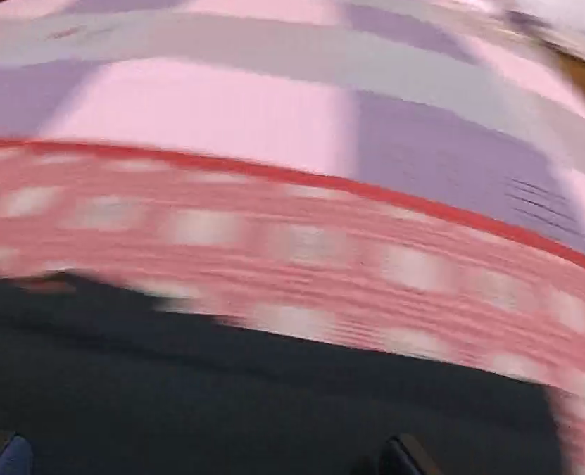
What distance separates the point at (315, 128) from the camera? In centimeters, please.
It's 41.5 cm away.
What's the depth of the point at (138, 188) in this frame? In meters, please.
0.315 m from the camera.
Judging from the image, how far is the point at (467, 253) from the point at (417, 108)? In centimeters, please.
I get 24.8 cm.
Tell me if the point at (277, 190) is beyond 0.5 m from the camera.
no
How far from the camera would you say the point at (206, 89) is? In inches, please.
Roughly 17.8 in.
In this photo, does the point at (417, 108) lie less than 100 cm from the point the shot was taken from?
yes
